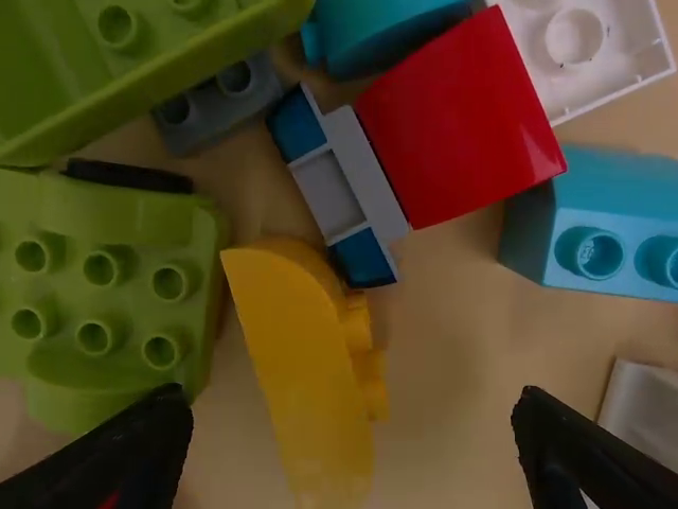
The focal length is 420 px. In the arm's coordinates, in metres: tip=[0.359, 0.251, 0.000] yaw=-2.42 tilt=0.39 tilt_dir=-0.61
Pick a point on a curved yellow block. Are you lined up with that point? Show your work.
Curved yellow block: pixel (302, 365)
Going straight down, the gripper lands at: (350, 408)
Offset right in the image ≈ -0.008 m
Offset up in the image ≈ 0.015 m
Image right, in the arm's axes = (cos(yaw), sin(yaw)) = (cos(-2.42), sin(-2.42)) = (-0.751, -0.661)
Image up, in the arm's axes = (-sin(yaw), cos(yaw)) = (0.661, -0.751)
Move = offset right * image right + offset up * image up = -0.008 * (-0.751, -0.661) + 0.015 * (0.661, -0.751) = (0.016, -0.006) m
Target = tip + move = (0.359, 0.251) + (0.016, -0.006) = (0.375, 0.245) m
Length of the move = sqrt(0.016^2 + (-0.006)^2) = 0.017 m
Lined up (within 0.02 m)? 0.017 < 0.02, so yes
